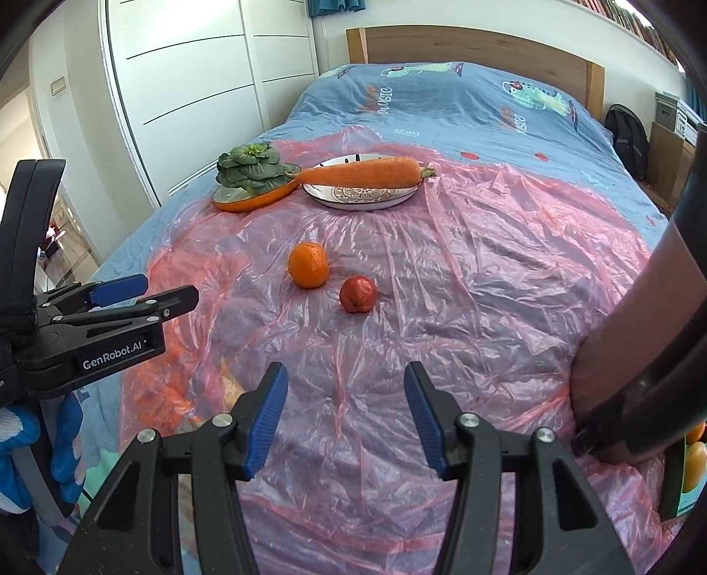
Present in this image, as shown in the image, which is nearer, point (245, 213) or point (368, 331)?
point (368, 331)

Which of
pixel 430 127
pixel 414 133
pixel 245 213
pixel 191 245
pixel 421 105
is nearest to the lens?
pixel 191 245

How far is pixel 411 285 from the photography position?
0.24 metres

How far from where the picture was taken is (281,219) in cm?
35.0

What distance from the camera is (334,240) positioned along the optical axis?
309mm

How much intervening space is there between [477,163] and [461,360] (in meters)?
0.39

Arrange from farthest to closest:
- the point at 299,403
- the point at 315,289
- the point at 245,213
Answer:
the point at 245,213 → the point at 315,289 → the point at 299,403

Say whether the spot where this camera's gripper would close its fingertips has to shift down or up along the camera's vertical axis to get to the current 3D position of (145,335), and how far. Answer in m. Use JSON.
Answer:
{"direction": "up", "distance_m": 0.018}

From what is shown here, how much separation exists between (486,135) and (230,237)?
715 millimetres

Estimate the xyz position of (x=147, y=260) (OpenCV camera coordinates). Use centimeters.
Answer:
(-31.8, -5.8, 35.1)

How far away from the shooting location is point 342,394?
0.19m

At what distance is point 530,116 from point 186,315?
1206mm

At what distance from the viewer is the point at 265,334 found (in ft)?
0.76

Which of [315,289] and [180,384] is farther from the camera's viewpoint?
[315,289]

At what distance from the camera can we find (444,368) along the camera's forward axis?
0.19m

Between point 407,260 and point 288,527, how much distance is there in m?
0.25

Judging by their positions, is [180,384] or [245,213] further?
[245,213]

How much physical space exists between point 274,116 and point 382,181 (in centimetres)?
122.4

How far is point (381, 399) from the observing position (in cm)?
18.4

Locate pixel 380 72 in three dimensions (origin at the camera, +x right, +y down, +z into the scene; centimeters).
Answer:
(15.7, -99.7, 89.8)

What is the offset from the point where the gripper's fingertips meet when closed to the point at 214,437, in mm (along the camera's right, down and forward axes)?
(-40, 6, -62)

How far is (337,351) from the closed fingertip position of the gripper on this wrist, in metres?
0.09

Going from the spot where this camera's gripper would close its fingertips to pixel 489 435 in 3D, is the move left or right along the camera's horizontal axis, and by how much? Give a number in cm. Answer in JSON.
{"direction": "right", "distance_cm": 4.2}

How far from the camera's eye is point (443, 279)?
23.9 cm

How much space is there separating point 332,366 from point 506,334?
0.14 m

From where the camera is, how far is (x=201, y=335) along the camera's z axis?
9.21 inches

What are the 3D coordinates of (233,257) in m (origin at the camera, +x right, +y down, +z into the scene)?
(-0.133, -0.046, 0.301)
